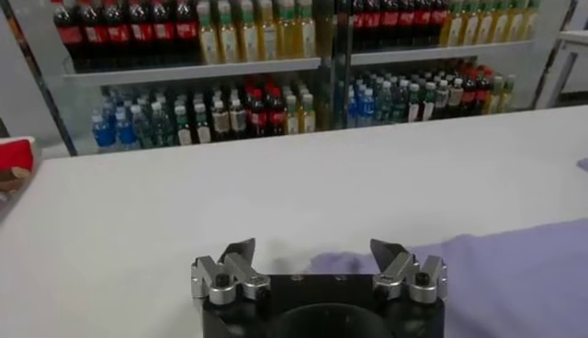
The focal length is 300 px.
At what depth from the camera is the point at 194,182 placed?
1.089 feet

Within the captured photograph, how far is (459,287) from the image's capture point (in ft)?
0.708

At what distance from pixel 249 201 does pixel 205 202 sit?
1.74 inches

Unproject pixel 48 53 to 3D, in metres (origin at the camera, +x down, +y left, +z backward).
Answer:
(-0.377, 0.773, -0.943)

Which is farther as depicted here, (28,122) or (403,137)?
(28,122)

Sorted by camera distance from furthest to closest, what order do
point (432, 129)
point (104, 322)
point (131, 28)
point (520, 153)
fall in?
point (131, 28) → point (432, 129) → point (520, 153) → point (104, 322)

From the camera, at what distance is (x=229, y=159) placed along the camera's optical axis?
373 mm

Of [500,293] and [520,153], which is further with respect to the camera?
[520,153]

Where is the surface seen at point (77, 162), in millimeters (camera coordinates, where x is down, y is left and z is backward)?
(-15, 270, -375)

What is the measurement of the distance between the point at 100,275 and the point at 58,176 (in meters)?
0.186

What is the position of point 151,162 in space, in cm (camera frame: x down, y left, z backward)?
(-1.4, 17.6, -37.1)

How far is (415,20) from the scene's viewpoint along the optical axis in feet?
3.870

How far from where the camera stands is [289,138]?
41.8cm

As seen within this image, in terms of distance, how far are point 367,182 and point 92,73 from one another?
1076 mm

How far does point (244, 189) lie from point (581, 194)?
0.341m

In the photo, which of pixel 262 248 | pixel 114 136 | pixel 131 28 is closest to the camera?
pixel 262 248

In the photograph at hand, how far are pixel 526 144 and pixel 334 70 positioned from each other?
0.799 metres

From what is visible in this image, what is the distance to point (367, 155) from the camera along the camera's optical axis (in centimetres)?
37.5

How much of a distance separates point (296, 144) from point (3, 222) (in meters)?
0.312

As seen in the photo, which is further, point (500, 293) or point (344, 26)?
point (344, 26)

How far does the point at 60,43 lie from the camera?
982mm

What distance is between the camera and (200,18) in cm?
101.9

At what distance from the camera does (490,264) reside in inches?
9.13
